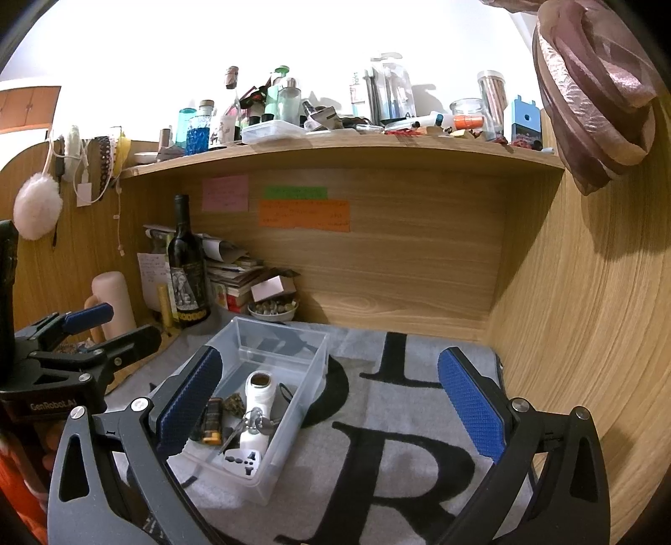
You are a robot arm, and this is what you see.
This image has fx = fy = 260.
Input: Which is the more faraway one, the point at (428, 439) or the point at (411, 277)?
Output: the point at (411, 277)
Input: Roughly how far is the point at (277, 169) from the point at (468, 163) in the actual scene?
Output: approx. 37.9 cm
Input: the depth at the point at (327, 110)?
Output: approx. 24.3 cm
